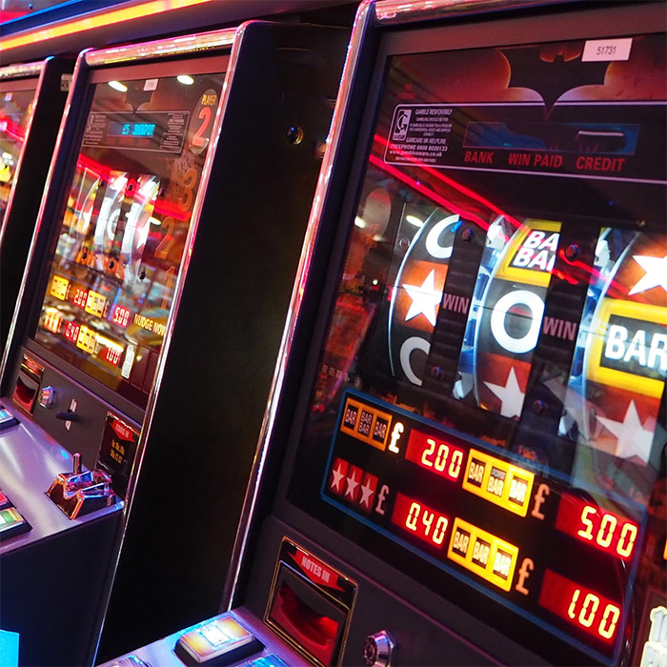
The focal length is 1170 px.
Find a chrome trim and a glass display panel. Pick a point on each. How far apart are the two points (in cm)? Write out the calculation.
Chrome trim: pixel (162, 360), depth: about 187.2 cm
Glass display panel: pixel (129, 227), depth: about 219.7 cm
Difference in the image plane: about 26.6 cm
Depth difference = 219.7 - 187.2 = 32.5 cm
Straight-line distance = sqrt(difference in the image plane^2 + depth difference^2) = sqrt(26.6^2 + 32.5^2) = 42.0 cm
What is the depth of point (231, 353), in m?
1.953
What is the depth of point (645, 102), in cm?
136.7
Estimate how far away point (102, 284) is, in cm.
222.3
